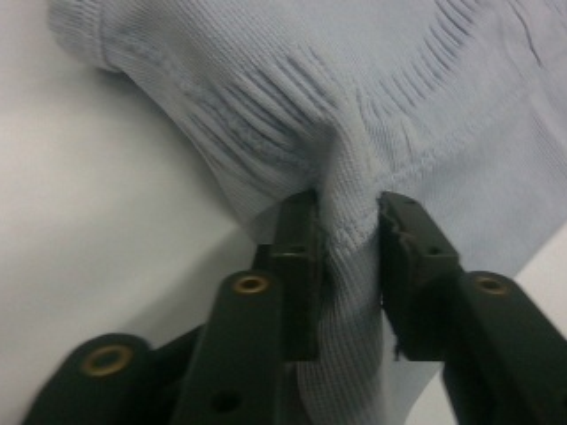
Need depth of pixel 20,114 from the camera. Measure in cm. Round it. 11
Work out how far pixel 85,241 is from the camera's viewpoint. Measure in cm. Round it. 10
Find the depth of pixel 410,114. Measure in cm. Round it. 15
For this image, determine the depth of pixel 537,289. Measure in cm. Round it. 13
